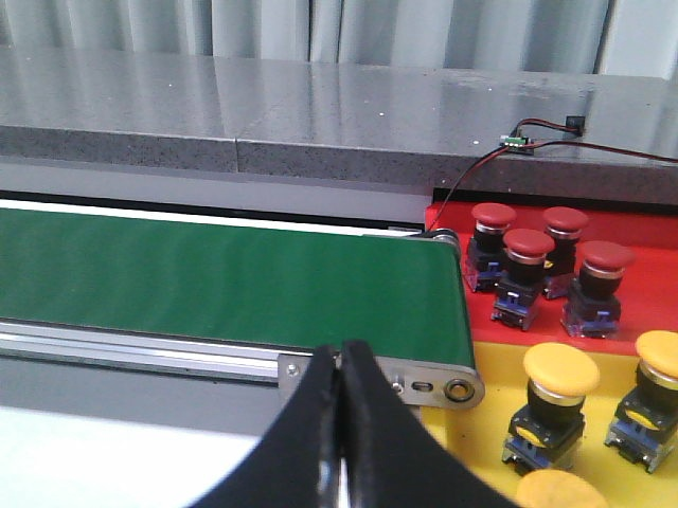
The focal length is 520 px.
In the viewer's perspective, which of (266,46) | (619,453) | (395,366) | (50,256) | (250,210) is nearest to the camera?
(395,366)

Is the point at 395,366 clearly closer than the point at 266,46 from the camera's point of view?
Yes

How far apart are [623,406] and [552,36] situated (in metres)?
0.906

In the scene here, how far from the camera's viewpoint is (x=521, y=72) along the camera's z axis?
3.275 ft

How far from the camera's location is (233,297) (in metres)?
0.339

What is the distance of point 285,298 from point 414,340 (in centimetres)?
8.9

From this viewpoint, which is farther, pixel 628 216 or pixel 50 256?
pixel 628 216

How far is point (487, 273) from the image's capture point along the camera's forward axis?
0.468m

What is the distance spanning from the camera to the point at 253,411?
34.6 centimetres

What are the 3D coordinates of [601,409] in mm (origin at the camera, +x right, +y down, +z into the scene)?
(178, 112, 352)

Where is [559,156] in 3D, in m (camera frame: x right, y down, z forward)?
(0.232, -0.088, 0.542)

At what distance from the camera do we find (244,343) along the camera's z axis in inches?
11.78

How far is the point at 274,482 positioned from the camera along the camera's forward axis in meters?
0.066

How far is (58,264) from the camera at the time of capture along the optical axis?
0.373 m

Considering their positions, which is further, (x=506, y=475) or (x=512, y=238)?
(x=512, y=238)

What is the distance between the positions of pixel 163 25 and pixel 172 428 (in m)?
1.029

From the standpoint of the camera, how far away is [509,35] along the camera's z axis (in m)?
1.028

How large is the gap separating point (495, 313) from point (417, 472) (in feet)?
1.274

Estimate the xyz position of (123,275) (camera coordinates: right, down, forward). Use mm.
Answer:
(-146, 23, 362)

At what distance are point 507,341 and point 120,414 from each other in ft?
0.873

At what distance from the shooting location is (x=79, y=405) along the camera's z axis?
0.348 m

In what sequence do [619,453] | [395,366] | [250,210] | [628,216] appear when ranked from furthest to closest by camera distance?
[250,210] → [628,216] → [619,453] → [395,366]

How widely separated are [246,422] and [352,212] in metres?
0.319
